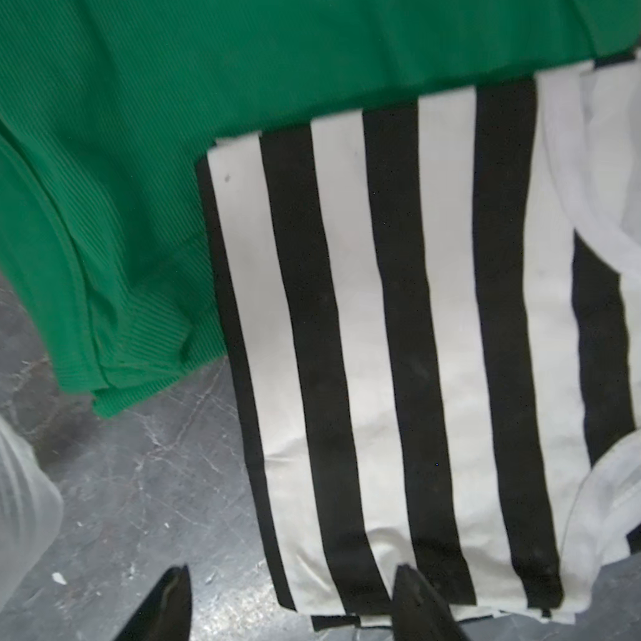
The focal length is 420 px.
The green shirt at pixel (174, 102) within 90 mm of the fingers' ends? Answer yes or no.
no
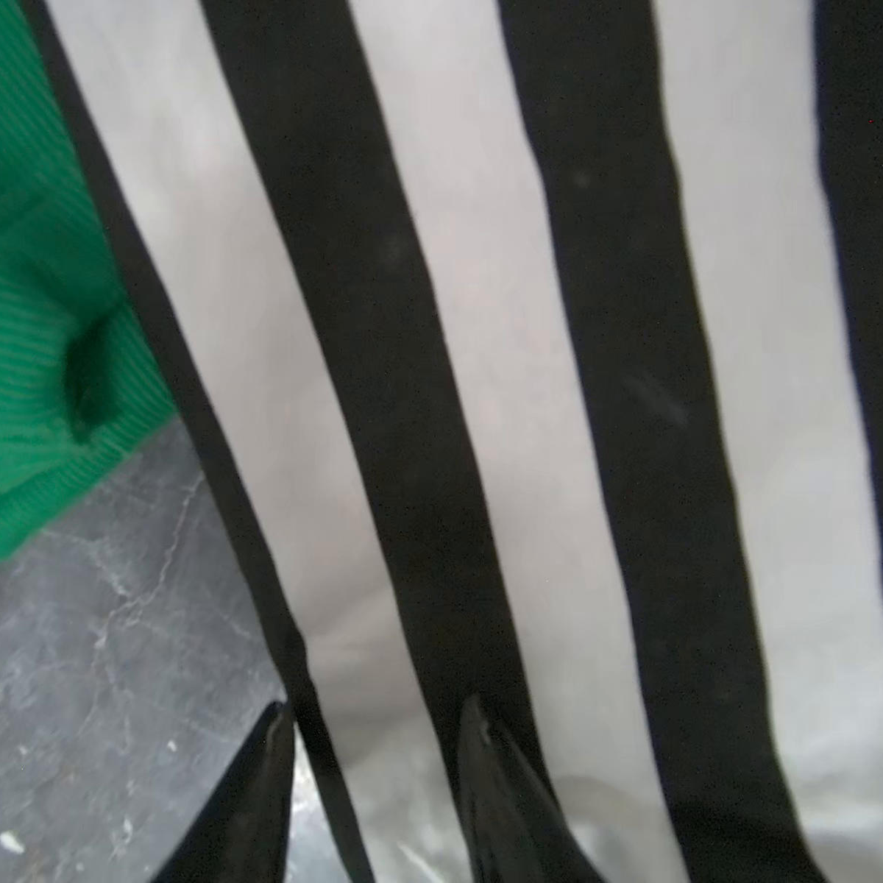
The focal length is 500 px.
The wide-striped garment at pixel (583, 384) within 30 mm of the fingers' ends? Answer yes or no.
no
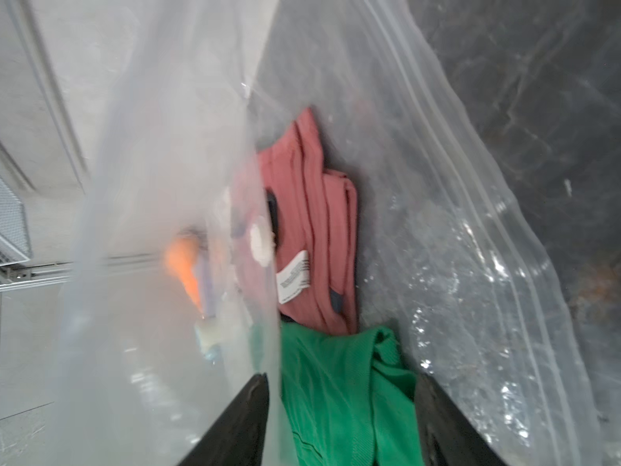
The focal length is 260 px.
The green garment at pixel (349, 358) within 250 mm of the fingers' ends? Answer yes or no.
yes
